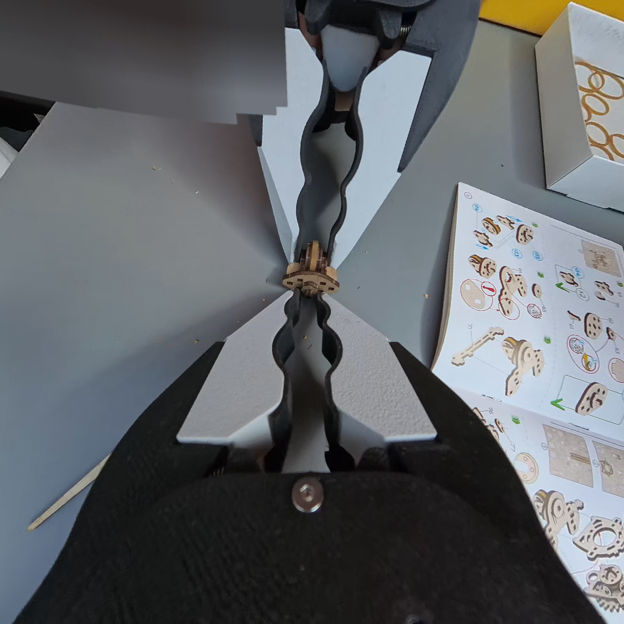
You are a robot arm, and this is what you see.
Prompt: Along the viewing direction, how far away is the surface at [461, 287]?
Response: Its depth is about 167 mm.

Prompt: distance camera the flat oval wooden plate at [310, 279]
Response: That's 143 mm.

Prompt: At what distance from the camera does the yellow bin at [513, 17] appear?
Response: I'd estimate 264 mm.

Prompt: Can you tell me which is farther away, the surface at [394, 276] or the surface at [350, 331]?
Response: I'd go with the surface at [394, 276].

Prompt: Under 300 mm from the camera, the surface at [89, 367]? Reply YES or NO.
Response: YES

Prompt: Depth check: which is nearer the camera, the surface at [302, 338] or the surface at [430, 255]?
Response: The nearer one is the surface at [302, 338].

Prompt: Need depth of the surface at [571, 445] from the camera.
Response: Its depth is about 154 mm.

